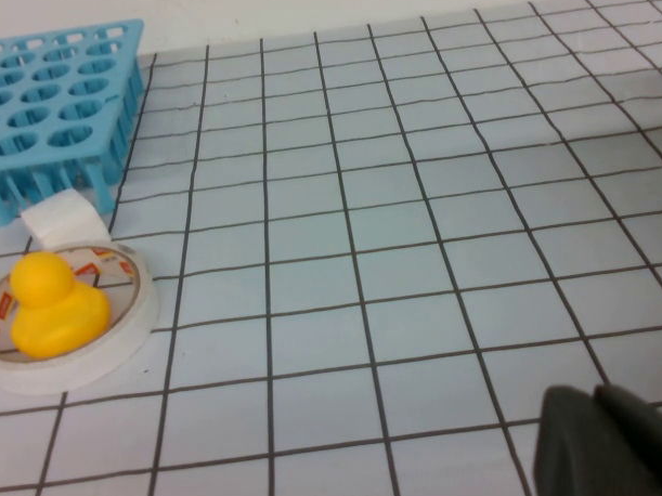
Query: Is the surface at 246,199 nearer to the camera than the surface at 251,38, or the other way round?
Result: surface at 246,199
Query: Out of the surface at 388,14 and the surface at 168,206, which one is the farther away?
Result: surface at 388,14
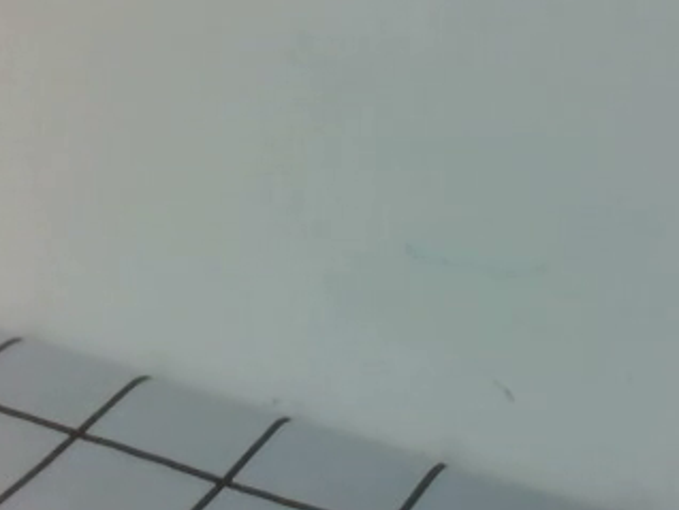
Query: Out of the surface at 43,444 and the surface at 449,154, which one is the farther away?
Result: surface at 43,444
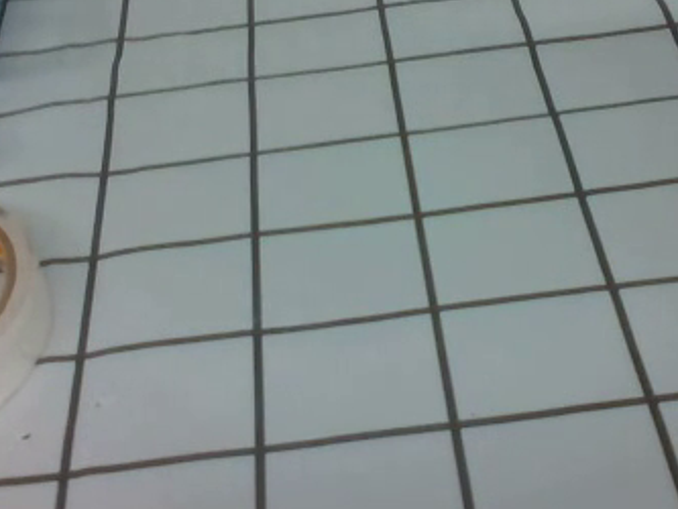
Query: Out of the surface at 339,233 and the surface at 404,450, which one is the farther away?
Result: surface at 339,233
